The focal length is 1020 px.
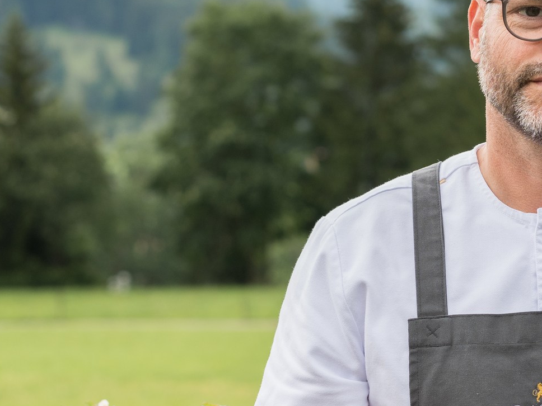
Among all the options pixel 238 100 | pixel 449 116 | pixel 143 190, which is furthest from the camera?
pixel 143 190

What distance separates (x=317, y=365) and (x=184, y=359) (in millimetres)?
18577

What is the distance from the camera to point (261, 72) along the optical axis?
2125 inches

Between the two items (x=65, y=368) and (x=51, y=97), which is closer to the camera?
(x=65, y=368)

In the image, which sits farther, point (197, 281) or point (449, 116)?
point (197, 281)

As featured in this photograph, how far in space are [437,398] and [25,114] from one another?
2417 inches

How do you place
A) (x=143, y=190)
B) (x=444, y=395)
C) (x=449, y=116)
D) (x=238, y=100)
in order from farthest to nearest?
(x=143, y=190) → (x=238, y=100) → (x=449, y=116) → (x=444, y=395)

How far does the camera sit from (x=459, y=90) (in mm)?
41793

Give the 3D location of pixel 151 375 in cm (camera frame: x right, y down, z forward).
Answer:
(-204, 296, 1762)

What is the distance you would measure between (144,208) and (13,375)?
60808 mm

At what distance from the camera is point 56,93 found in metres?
63.6

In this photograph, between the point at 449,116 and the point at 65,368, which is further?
the point at 449,116

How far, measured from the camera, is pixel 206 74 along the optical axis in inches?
2175

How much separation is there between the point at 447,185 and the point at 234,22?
54.4 m

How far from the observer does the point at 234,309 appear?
109ft

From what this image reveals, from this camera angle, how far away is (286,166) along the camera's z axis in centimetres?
5330

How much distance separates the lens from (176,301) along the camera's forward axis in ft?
124

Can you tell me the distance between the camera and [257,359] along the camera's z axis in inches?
772

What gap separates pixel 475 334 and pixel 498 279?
0.11 metres

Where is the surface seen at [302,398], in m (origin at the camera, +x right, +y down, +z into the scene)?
(0.05, 0.34, 1.77)

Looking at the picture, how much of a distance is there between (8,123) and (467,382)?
6118 cm

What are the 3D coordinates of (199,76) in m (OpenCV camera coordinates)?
(-3.78, -6.76, 55.26)

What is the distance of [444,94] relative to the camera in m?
43.5
